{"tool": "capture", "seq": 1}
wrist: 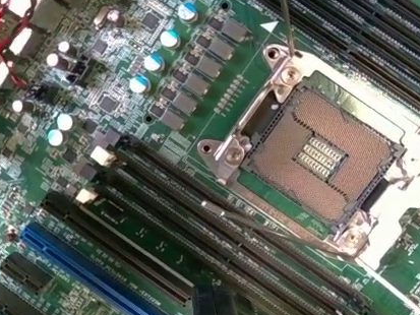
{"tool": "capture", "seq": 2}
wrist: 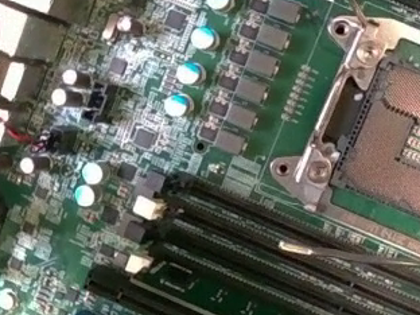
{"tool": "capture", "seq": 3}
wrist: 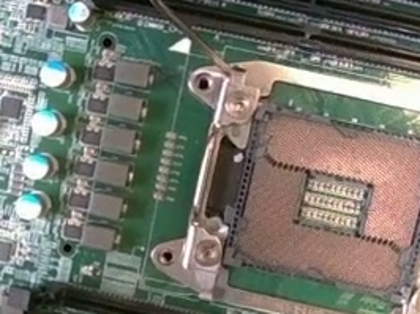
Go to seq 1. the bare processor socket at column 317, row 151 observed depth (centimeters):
20.1
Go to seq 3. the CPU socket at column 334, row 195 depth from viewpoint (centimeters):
19.7
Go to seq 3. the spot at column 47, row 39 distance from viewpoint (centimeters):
20.3
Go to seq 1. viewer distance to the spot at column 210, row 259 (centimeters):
20.8
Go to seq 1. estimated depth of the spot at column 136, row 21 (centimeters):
19.6
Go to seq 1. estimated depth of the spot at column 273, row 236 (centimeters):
20.4
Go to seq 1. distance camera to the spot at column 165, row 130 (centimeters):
20.1
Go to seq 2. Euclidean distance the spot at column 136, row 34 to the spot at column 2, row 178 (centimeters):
8.0
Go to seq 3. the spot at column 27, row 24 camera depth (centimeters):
20.3
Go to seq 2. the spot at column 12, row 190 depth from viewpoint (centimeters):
22.4
